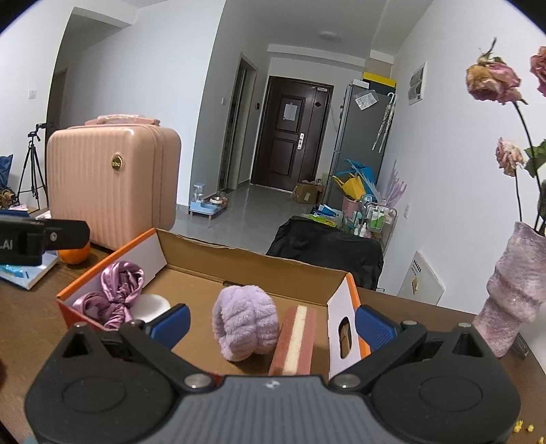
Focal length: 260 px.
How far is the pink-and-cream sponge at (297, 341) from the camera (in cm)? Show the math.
True size ≈ 3.3 cm
Edges: (278, 338), (313, 345)
Size in the image = √((313 - 278)² + (345 - 338)²) = 36 px
Distance from the camera = focal length × true size / size in the image = 260 × 3.3 / 36 = 23.8 cm
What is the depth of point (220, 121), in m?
2.901
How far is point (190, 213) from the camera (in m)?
2.871
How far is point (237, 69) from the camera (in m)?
2.762
